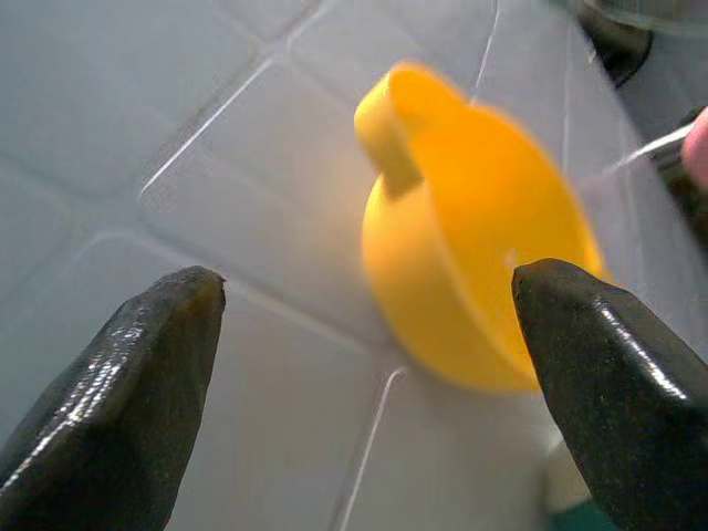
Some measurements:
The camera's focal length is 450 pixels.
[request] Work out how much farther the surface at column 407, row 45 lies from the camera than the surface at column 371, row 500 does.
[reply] Approximately 11.8 cm.
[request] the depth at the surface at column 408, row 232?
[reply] Approximately 15.1 cm.
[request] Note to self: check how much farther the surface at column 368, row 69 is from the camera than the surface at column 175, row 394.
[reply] Approximately 15.9 cm.
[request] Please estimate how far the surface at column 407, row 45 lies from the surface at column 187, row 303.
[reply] Approximately 23.8 cm.
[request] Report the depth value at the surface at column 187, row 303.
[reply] Approximately 7.7 cm.
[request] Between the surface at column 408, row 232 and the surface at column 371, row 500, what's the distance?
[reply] Approximately 8.9 cm.
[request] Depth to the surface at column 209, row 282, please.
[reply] Approximately 8.9 cm.
